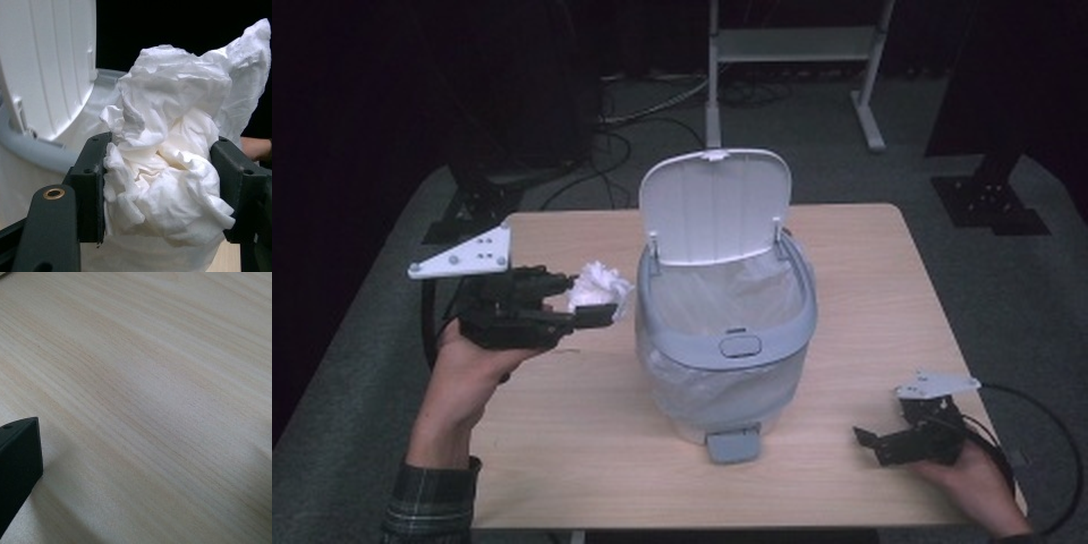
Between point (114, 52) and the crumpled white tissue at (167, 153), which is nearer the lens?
crumpled white tissue at (167, 153)

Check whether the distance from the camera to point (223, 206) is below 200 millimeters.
yes

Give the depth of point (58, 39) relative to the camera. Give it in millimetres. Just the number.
212

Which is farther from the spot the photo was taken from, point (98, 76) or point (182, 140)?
point (98, 76)

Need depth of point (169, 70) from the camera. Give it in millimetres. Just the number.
93

